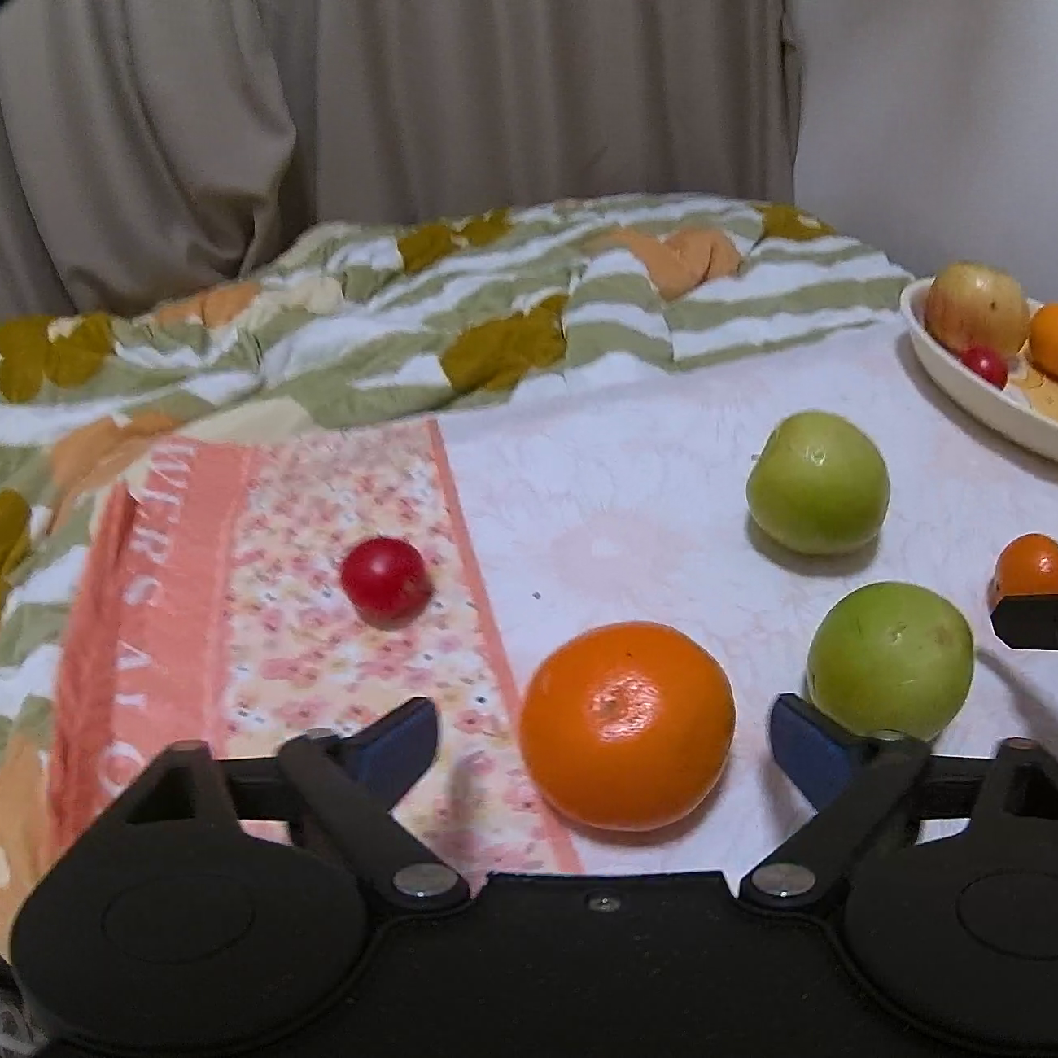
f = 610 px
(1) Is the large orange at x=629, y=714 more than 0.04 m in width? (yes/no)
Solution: Yes.
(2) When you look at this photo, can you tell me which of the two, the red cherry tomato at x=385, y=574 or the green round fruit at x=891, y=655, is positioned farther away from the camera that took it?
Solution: The red cherry tomato.
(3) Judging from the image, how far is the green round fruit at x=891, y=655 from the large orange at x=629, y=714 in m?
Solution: 0.073 m.
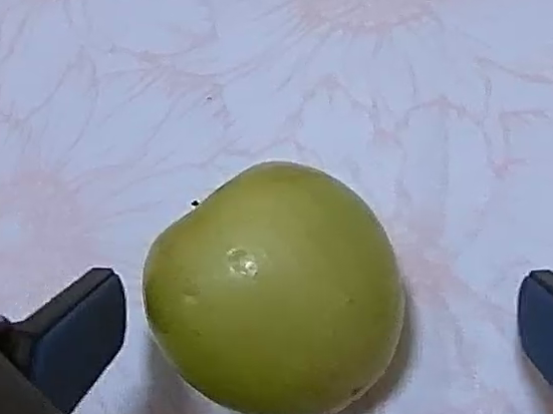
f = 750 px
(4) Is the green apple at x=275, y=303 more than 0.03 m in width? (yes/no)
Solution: Yes.
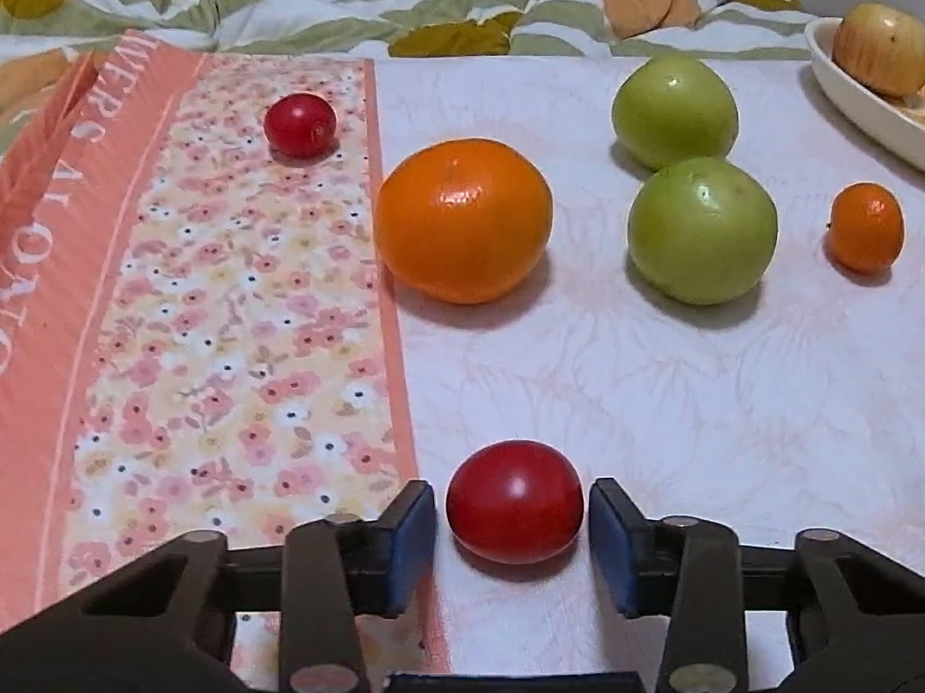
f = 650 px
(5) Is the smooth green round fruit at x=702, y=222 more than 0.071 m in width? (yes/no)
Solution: No.
